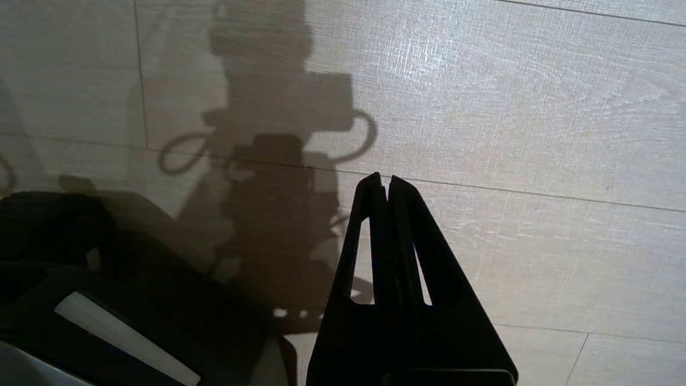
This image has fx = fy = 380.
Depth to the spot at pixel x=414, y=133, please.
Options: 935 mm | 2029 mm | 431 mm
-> 431 mm
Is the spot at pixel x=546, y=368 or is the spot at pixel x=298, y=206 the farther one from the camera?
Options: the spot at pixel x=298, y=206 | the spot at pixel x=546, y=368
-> the spot at pixel x=546, y=368
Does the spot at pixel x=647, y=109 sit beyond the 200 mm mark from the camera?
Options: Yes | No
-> Yes
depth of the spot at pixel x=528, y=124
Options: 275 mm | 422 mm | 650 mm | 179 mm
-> 422 mm
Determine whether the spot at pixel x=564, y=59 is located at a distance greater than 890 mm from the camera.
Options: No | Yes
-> No
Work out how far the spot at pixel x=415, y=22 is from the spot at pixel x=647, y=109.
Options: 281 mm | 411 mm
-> 281 mm
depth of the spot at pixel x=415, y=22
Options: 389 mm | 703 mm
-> 389 mm
